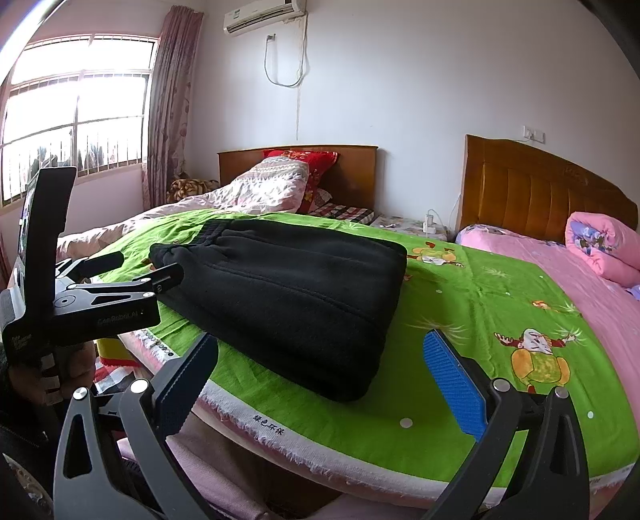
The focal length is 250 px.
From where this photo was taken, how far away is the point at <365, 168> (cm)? Maybe 165.9 centimetres.
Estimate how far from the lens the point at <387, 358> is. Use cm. It's roughly 21.9 centimetres from the lens.
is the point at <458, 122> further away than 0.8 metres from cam yes
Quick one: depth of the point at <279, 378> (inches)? 7.5 inches.
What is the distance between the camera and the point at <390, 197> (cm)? About 169.4 centimetres.
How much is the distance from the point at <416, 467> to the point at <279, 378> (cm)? My estimate is 13.2 centimetres.
